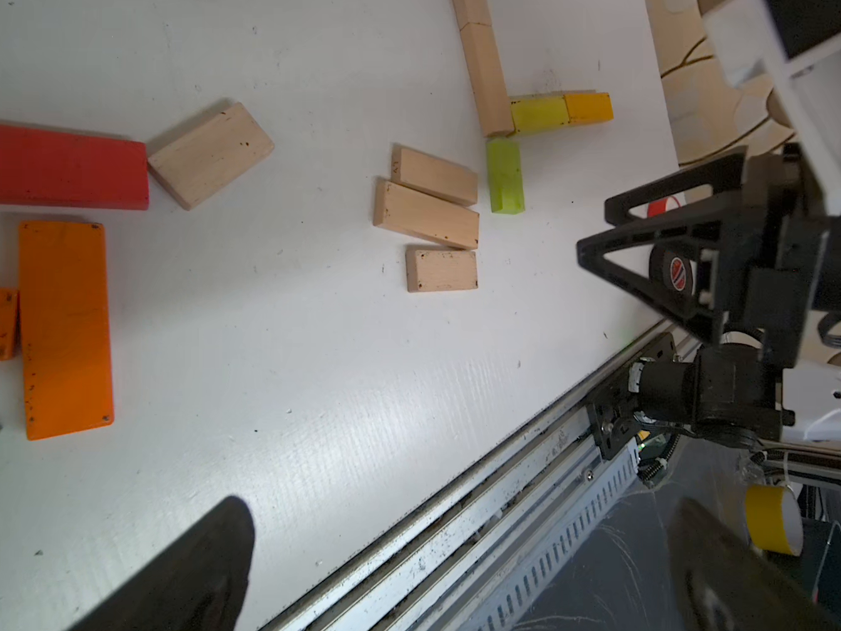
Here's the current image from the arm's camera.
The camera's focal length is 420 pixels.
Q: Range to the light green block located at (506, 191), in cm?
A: 37.3 centimeters
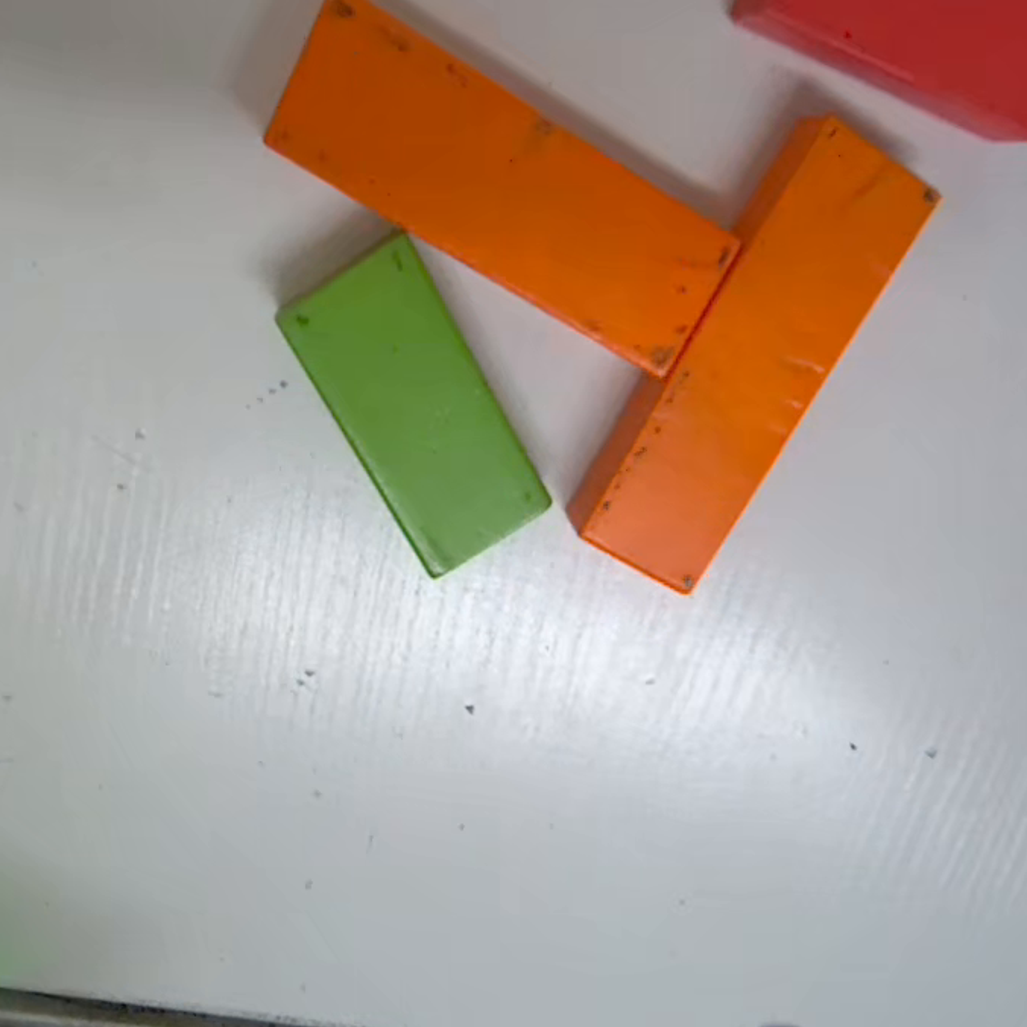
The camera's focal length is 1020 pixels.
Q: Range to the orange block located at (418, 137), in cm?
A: 18.6 centimeters
